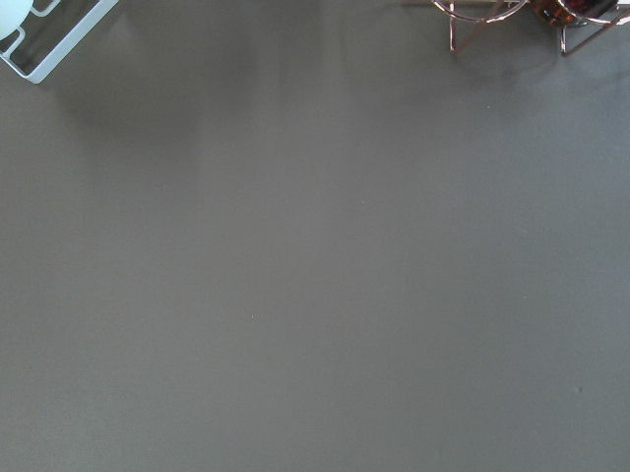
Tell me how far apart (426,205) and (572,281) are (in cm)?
13.3

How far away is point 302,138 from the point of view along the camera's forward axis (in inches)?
14.21

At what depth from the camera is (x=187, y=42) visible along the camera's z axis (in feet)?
1.176

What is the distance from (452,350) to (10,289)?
1.152 ft

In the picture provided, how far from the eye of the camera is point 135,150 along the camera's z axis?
14.10 inches

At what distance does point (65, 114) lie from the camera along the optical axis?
35.7 centimetres

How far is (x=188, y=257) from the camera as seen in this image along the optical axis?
14.16 inches

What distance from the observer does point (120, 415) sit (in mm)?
359

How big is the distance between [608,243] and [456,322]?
13.9 cm

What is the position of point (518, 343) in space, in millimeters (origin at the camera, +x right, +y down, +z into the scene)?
(162, 84, 366)

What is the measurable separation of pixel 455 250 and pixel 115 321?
273mm

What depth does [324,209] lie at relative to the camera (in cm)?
36.2

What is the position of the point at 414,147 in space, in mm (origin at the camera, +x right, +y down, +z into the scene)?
(79, -73, 363)

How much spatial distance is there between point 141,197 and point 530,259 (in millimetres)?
312

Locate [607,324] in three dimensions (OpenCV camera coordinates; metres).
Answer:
(0.236, 0.070, 0.368)

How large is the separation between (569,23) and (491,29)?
58 millimetres

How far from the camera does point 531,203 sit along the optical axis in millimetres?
365

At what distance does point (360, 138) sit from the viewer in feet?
1.187
